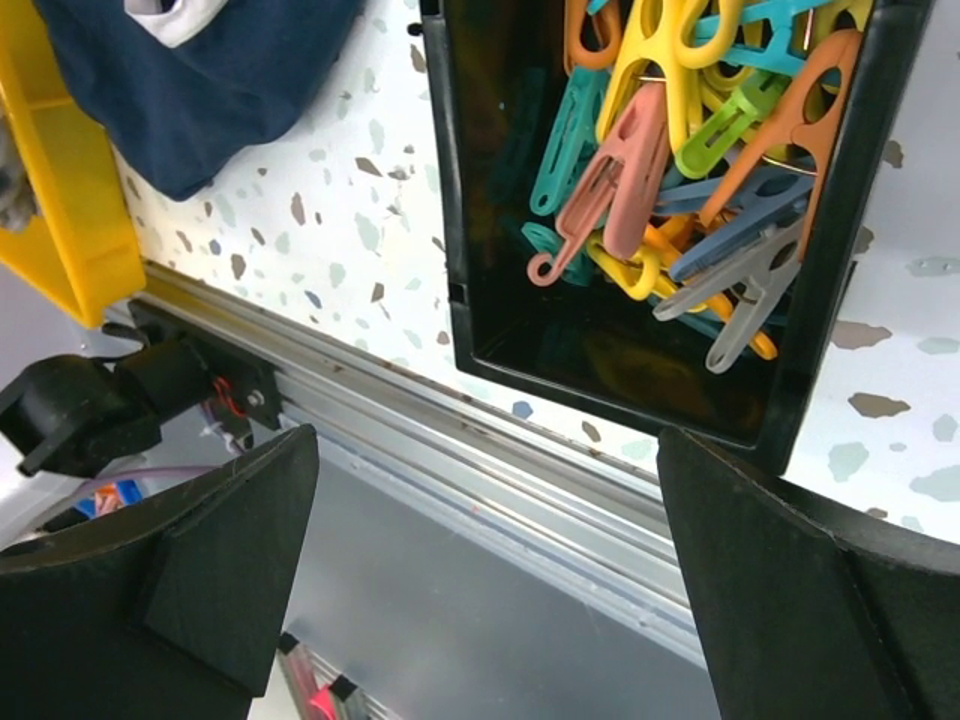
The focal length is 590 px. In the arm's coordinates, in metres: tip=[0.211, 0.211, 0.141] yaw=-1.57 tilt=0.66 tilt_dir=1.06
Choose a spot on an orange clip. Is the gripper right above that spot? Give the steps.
Orange clip: at (785, 128)
Going straight down, the gripper lands at: (672, 266)
Error right in the image ≈ 0.037 m
Error up in the image ≈ 0.065 m
Image right, in the arm's axes = (cos(yaw), sin(yaw)) = (cos(-1.57), sin(-1.57)) = (0.001, -1.000)
Image up, in the arm's axes = (-sin(yaw), cos(yaw)) = (1.000, 0.001)
Move = error right × image right + error up × image up = 0.037 × (0.001, -1.000) + 0.065 × (1.000, 0.001) = (0.065, -0.037) m
New position = tip + move = (0.211, 0.211) + (0.065, -0.037) = (0.276, 0.174) m
Length of the move = √(0.065² + (-0.037)²) = 0.075 m
Lined up (within 0.02 m)? 0.075 ≥ 0.02, so no
